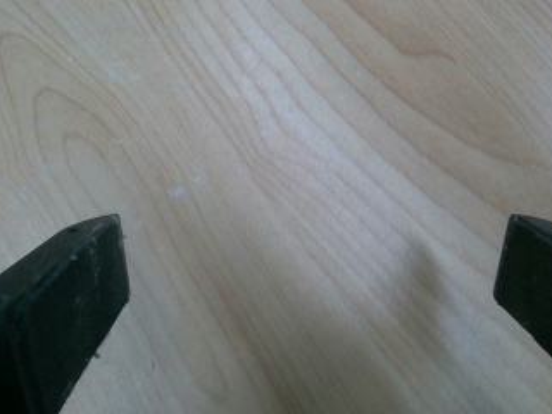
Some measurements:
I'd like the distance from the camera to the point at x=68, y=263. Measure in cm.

approx. 6.9 centimetres

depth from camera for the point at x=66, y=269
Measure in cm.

approx. 6.8 centimetres

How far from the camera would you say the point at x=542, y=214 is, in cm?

approx. 12.2 centimetres

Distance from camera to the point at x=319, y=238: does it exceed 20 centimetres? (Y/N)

N

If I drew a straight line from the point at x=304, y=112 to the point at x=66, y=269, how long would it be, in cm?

approx. 9.2 centimetres

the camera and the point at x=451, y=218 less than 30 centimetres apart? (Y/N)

Y

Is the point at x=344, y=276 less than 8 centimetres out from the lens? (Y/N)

N

